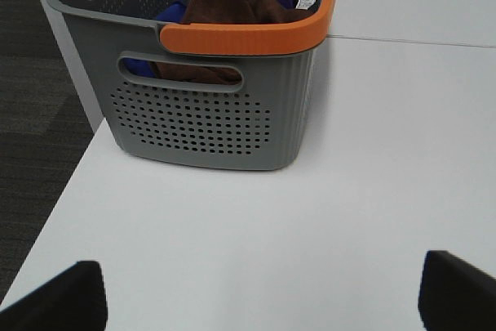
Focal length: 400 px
How far away along the pointing direction is the grey perforated basket at column 205, row 123 from the gripper fingertips?

31.7 cm.

Is the grey perforated basket at column 205, row 123 left or right of the gripper, and by how much?

5.3 cm to the left.

